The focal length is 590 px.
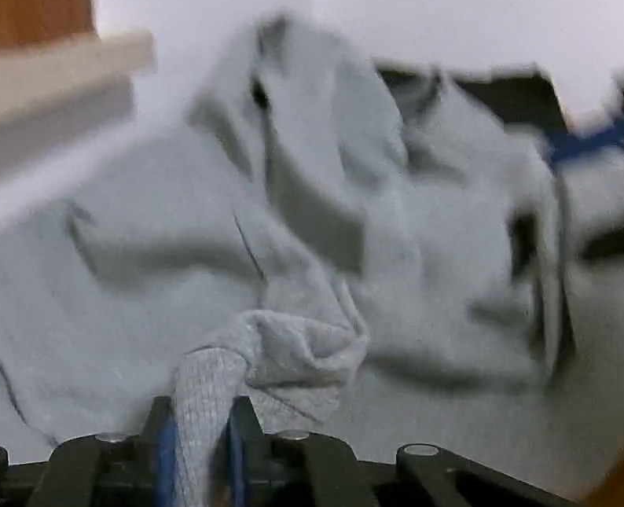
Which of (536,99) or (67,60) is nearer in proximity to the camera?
(67,60)

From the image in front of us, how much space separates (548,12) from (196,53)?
53.2cm

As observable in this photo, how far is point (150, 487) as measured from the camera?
0.087m

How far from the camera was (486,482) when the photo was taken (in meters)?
0.084

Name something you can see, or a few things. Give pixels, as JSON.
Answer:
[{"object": "crumpled grey garment", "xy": [269, 219]}]

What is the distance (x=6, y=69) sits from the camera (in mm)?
264

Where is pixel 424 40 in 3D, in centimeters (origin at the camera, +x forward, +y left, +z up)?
(82.5, -17.5, 31.2)

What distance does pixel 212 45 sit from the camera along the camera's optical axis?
0.571m

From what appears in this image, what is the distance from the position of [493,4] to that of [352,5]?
0.690 ft

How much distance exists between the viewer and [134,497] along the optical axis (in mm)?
85

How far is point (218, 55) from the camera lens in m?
0.584

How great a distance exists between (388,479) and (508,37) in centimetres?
83.2

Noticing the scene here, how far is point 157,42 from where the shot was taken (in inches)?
18.76

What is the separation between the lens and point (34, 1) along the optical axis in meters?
0.300

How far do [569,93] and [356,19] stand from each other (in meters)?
0.339

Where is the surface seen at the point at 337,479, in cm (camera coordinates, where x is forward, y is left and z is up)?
(8.4, -0.5, -3.4)
